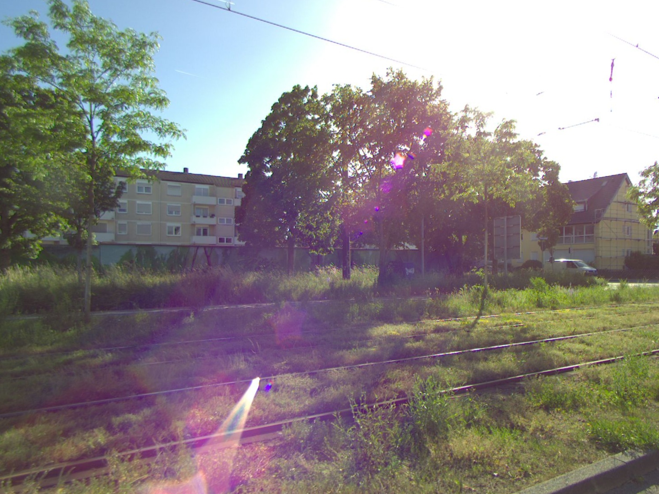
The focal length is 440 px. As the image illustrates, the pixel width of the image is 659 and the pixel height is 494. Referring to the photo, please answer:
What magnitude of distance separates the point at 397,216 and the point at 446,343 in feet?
48.4

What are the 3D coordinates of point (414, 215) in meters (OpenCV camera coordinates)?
(4.44, -1.58, 22.78)

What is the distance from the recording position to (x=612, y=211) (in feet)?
166

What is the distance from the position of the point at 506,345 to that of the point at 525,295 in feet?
26.9

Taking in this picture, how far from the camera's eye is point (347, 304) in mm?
12045

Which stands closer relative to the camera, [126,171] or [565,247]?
[126,171]

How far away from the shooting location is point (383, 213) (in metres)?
21.7

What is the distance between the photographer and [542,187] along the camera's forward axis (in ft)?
123

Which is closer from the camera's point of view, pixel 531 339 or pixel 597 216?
pixel 531 339

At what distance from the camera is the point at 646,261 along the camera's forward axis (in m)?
42.4

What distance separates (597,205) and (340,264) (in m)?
34.9

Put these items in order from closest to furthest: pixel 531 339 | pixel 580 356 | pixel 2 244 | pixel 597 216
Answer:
pixel 580 356
pixel 531 339
pixel 2 244
pixel 597 216

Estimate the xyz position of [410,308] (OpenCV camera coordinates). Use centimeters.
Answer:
(223, 163, 1189)

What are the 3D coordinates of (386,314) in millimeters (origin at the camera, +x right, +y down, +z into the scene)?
(1418, 1619, 10884)

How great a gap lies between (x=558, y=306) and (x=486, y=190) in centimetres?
469

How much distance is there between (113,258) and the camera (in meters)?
25.8

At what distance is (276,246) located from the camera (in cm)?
3045

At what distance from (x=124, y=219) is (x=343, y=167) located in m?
48.2

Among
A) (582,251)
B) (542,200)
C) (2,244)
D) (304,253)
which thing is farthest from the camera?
(582,251)

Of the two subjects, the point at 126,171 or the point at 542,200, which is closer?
the point at 126,171

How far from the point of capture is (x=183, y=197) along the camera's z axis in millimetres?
65501

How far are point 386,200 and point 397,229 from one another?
1.96 metres

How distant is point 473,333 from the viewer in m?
8.40
